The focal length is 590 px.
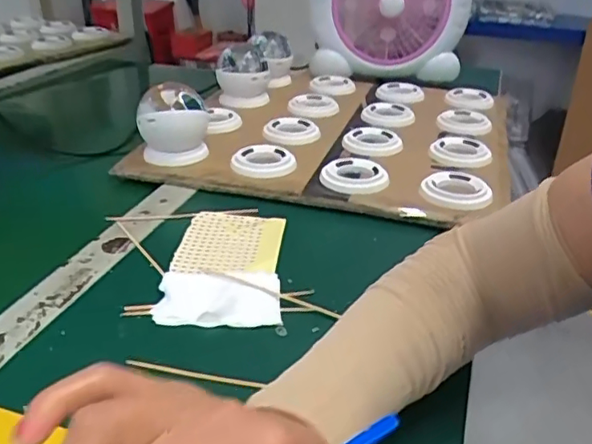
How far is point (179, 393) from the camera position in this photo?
0.213 meters

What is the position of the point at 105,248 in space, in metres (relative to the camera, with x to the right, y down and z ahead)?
(-0.174, 0.025, 0.535)

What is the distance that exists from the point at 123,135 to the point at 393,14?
83.3cm

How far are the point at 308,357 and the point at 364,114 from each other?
595mm

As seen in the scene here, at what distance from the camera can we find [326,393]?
272mm

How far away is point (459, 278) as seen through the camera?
350 mm

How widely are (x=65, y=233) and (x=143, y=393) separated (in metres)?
0.886

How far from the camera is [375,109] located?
86.0 cm

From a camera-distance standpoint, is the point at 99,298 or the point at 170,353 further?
the point at 99,298

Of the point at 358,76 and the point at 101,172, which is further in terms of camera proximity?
the point at 358,76

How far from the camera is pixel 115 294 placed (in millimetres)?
460

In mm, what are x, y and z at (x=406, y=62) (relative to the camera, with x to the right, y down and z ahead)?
(201, -291, 1068)

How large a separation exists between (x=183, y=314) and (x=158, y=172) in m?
0.270

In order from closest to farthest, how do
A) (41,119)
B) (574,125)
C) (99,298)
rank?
(99,298) → (41,119) → (574,125)

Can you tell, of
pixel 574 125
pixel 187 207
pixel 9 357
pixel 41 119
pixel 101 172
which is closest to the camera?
pixel 9 357

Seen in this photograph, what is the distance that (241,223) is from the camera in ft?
1.883

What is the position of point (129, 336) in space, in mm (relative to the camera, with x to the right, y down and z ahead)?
(-120, 83, 425)

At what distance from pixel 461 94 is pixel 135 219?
58.9 centimetres

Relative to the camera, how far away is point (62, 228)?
0.997m

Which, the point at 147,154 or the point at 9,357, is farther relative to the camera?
the point at 147,154

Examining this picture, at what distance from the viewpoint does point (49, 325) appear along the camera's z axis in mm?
434

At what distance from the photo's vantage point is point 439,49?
1.026 metres

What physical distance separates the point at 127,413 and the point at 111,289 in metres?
0.294
